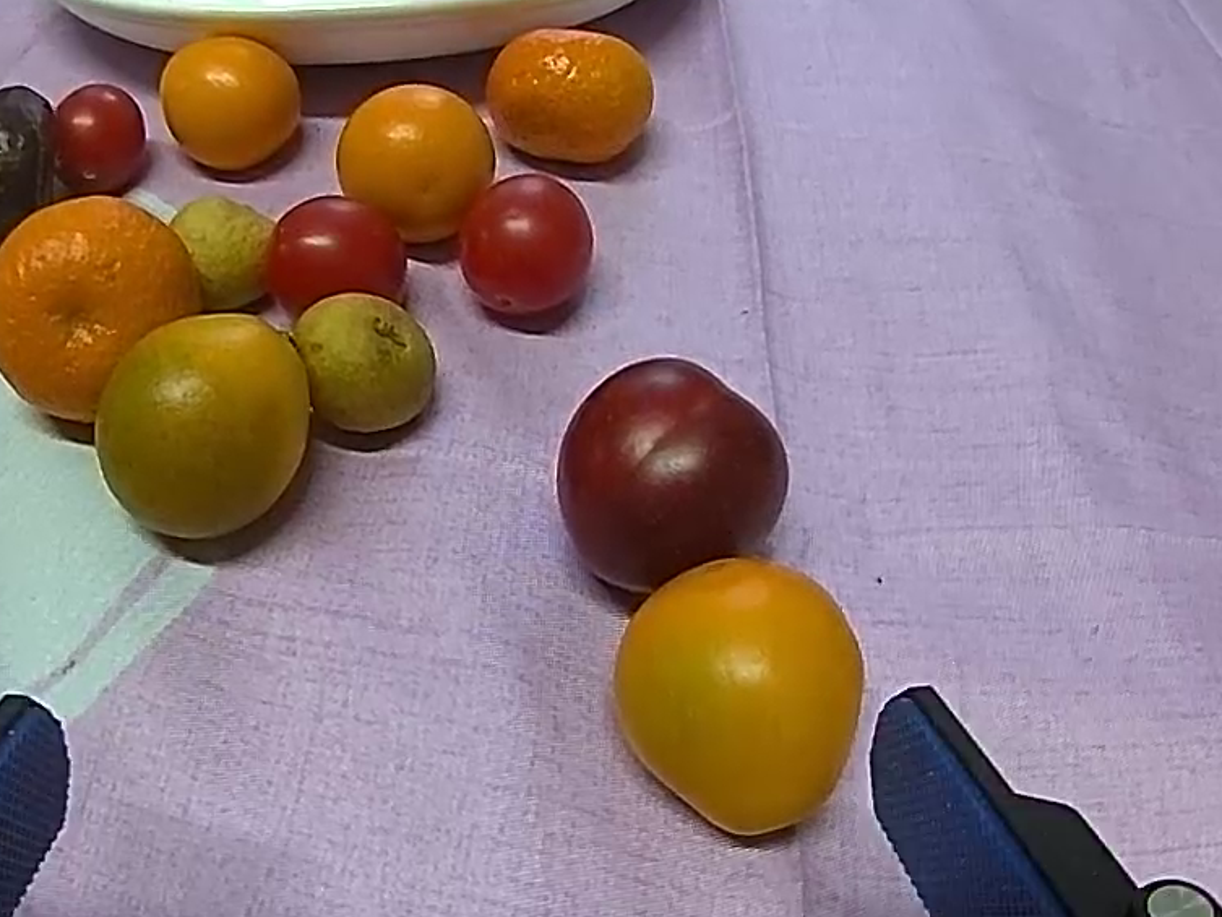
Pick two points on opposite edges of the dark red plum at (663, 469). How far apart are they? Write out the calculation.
Physical span ≈ 3.8 cm
Edges: (560, 509), (774, 427)
Span in pixels = √((774 - 560)² + (509 - 427)²) = 229 px
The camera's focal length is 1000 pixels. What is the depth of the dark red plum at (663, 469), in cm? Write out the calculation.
Distance = focal length · physical span / span in pixels = 1000 · 3.8 / 229 = 16.6 cm
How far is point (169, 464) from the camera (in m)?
0.163
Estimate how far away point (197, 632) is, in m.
0.168
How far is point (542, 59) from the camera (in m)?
0.241
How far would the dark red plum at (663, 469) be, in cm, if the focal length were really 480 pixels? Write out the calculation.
Distance = focal length · physical span / span in pixels = 480 · 3.8 / 229 = 8.0 cm
